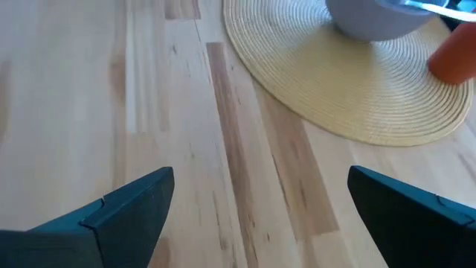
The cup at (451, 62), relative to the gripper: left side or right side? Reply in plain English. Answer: Horizontally, the cup at (451, 62) is offset from the gripper to the right.
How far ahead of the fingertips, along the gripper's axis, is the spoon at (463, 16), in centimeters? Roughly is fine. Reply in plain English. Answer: Looking down the gripper's axis, the fingertips are behind the spoon at (463, 16) by 17 cm.
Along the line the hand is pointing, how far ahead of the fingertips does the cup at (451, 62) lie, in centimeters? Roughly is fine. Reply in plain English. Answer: The approach-axis offset between the TCP and the cup at (451, 62) is 23 cm.
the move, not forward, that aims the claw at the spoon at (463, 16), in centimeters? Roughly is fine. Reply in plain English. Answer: Before approaching the spoon at (463, 16), the arm must first move 21 cm right and 8 cm up.
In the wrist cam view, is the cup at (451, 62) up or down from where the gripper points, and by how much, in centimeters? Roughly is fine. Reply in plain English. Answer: The gripper's vertical error to the cup at (451, 62), expressed in its own frame, is 3 cm up.
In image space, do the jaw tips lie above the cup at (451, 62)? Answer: No.
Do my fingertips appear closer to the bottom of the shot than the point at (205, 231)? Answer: No.
